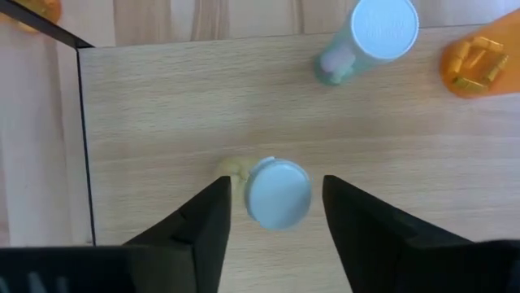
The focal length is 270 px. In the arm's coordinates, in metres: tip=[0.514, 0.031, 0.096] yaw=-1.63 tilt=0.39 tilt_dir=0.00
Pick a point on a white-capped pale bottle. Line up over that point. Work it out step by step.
White-capped pale bottle: at (278, 194)
Where the gripper would land: (283, 189)
Gap right in the image ≈ -0.003 m
Gap up in the image ≈ -0.001 m
Image right, in the arm's axes = (cos(yaw), sin(yaw)) = (cos(-1.63), sin(-1.63)) = (-0.059, -0.998)
Image up, in the arm's axes = (-sin(yaw), cos(yaw)) = (0.998, -0.059)
Move = gap right × image right + gap up × image up = -0.003 × (-0.059, -0.998) + (-0.001) × (0.998, -0.059) = (-0.001, 0.003) m
Target = tip + move = (0.514, 0.031) + (-0.001, 0.003) = (0.513, 0.034) m
Length of the move = √((-0.001)² + 0.003²) = 0.003 m
Already lined up (within 0.02 m)? 0.003 < 0.02, so yes
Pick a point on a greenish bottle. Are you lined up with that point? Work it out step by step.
Greenish bottle: at (370, 37)
Where the gripper would land: (283, 189)
Gap right in the image ≈ 0.032 m
Gap up in the image ≈ 0.059 m
Image right, in the arm's axes = (cos(yaw), sin(yaw)) = (cos(-1.63), sin(-1.63)) = (-0.059, -0.998)
Image up, in the arm's axes = (-sin(yaw), cos(yaw)) = (0.998, -0.059)
Move = gap right × image right + gap up × image up = 0.032 × (-0.059, -0.998) + 0.059 × (0.998, -0.059) = (0.057, -0.035) m
Target = tip + move = (0.514, 0.031) + (0.057, -0.035) = (0.571, -0.004) m
Length of the move = √(0.057² + (-0.035)²) = 0.067 m
Lined up (within 0.02 m)? 0.067 ≥ 0.02, so no
